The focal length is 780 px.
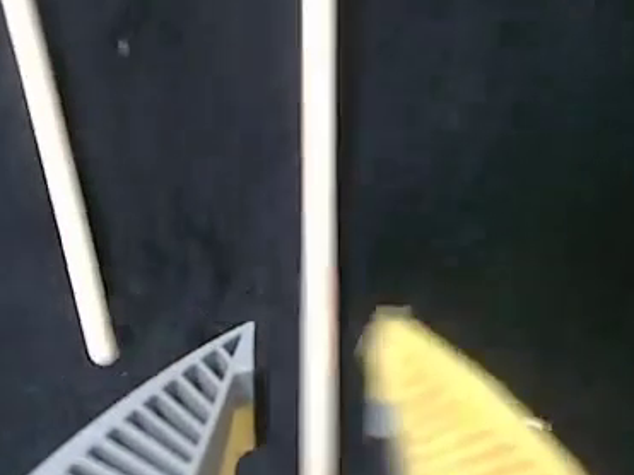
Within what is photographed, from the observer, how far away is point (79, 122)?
0.503ft

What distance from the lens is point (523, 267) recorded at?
0.150m

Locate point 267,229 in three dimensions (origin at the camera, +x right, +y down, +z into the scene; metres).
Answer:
(-0.010, -0.002, 0.154)

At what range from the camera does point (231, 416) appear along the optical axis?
0.113m

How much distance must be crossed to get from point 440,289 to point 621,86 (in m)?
0.050

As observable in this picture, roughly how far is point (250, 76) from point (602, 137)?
0.066 meters

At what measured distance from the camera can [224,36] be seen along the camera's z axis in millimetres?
147

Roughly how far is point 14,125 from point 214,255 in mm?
48

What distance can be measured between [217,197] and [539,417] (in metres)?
0.078

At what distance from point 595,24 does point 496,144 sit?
0.027m

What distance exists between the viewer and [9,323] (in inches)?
6.47

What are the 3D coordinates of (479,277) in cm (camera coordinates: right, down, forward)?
(3.2, 0.8, 15.2)

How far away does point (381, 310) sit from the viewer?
0.154 meters

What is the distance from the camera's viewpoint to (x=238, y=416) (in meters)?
0.116

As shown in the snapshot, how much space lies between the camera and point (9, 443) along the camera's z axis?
0.170 metres

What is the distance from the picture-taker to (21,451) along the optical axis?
0.171 m

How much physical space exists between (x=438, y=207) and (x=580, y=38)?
1.55 inches

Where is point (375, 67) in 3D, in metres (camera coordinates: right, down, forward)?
(0.011, -0.032, 0.145)
